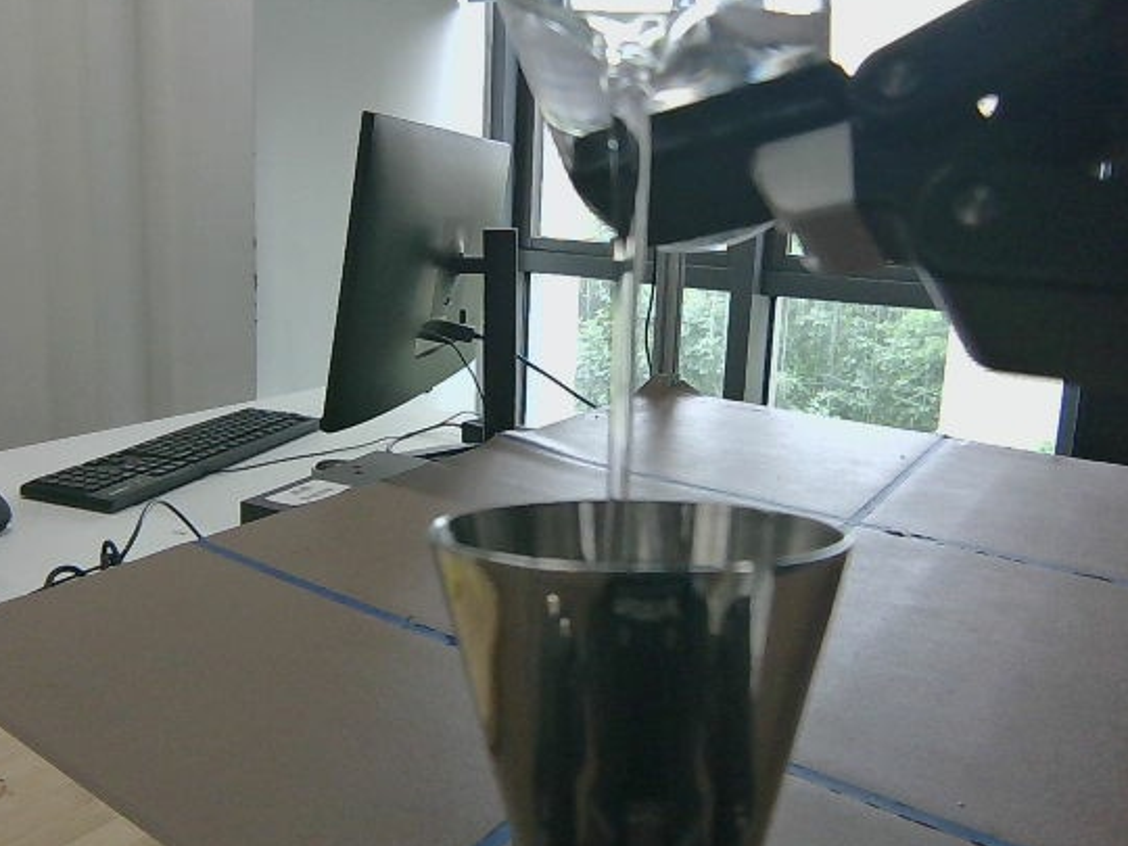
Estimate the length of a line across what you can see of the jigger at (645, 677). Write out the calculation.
Physical size ≈ 7.6 cm
Edge pixels: (468, 677), (809, 677)
Size in the image = 809 - 468 = 341 px
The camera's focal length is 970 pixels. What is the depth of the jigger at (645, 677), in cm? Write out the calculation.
Depth = focal length * physical size / size in the image = 970 * 7.6 / 341 = 21.6 cm
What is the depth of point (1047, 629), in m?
0.673
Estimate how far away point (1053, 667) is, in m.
0.618
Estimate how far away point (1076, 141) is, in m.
0.093
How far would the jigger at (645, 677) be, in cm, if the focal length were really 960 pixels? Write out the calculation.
Depth = focal length * physical size / size in the image = 960 * 7.6 / 341 = 21.4 cm
